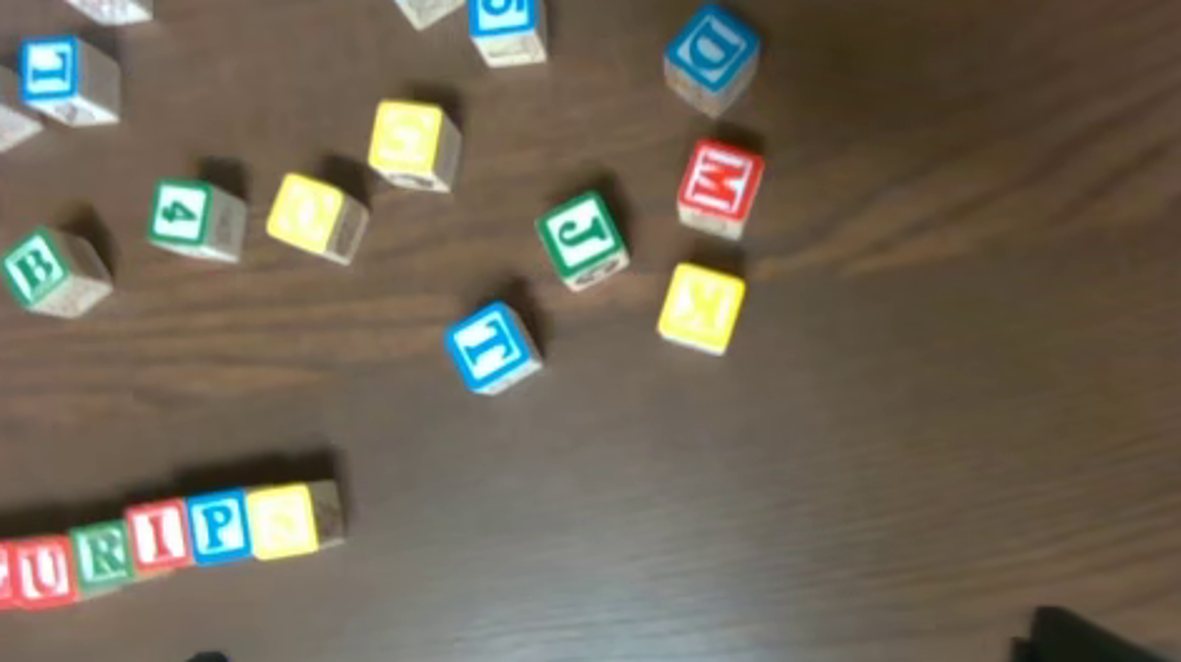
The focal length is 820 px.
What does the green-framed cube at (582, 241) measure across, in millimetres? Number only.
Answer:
30
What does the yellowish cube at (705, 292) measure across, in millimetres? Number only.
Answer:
31
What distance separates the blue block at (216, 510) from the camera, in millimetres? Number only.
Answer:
366
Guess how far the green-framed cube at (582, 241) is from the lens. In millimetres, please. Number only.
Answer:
351
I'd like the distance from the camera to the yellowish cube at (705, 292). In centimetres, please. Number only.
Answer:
34.3
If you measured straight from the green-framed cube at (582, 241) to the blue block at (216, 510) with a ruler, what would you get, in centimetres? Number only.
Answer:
20.4
